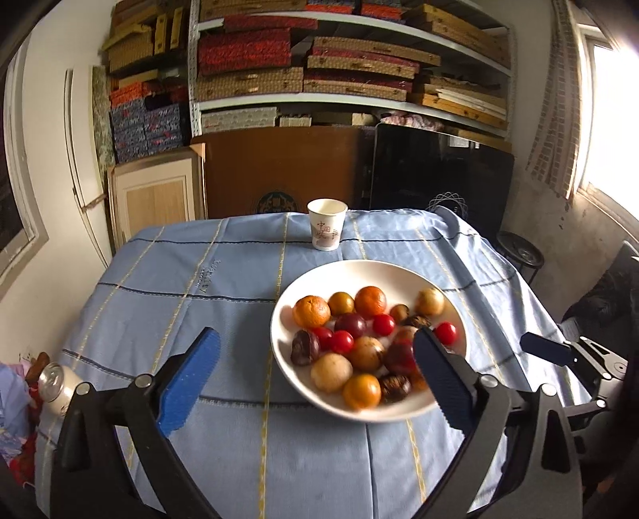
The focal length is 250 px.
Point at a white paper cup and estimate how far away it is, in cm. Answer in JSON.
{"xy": [326, 224], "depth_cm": 44.4}
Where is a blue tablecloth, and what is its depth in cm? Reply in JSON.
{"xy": [199, 304], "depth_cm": 35.5}
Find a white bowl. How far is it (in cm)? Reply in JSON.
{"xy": [304, 383], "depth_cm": 24.1}
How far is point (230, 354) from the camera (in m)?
0.29
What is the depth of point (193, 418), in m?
0.21
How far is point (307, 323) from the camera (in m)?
0.30
